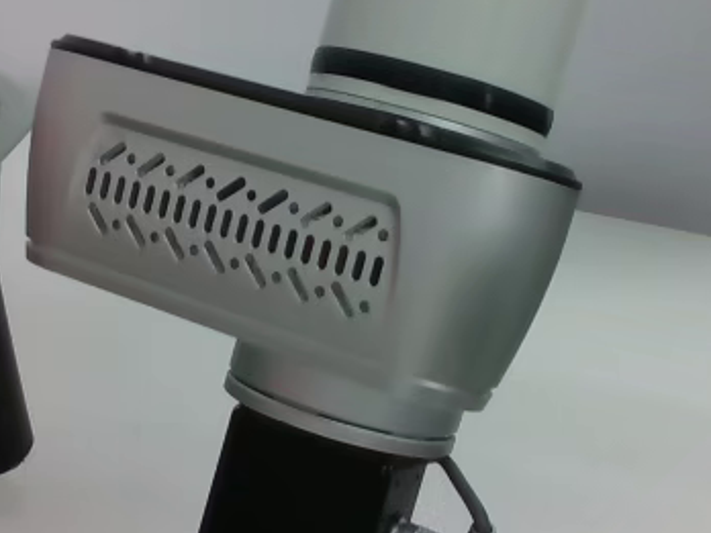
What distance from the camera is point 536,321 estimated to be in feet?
2.27

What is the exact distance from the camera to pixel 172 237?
0.700 ft

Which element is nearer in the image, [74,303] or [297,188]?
[297,188]

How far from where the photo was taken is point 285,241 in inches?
8.09

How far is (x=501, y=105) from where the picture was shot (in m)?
0.22

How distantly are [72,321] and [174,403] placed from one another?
85 millimetres

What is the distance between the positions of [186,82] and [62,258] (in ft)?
0.13

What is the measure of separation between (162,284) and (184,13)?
67.2 cm

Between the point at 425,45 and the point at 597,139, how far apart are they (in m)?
0.66

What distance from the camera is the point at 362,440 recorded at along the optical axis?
0.701 feet

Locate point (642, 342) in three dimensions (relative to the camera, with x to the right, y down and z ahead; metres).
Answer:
(0.156, 0.041, 0.689)

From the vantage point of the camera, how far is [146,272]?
21.5 centimetres

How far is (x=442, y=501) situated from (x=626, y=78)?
16.34 inches

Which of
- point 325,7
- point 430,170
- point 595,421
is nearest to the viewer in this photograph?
point 430,170

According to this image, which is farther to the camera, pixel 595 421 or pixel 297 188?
pixel 595 421

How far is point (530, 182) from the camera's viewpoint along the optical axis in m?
0.20

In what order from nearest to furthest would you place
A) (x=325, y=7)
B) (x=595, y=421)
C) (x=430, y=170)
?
(x=430, y=170) < (x=595, y=421) < (x=325, y=7)

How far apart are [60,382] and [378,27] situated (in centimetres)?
37.3

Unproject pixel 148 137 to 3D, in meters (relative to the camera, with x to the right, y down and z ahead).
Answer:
(-0.035, -0.022, 0.211)

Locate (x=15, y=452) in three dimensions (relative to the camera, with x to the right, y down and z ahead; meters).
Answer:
(-0.125, 0.068, 0.452)

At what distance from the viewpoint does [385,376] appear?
0.20 m

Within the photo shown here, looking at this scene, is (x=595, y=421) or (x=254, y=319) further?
(x=595, y=421)

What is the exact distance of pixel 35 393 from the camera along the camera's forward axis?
542 mm
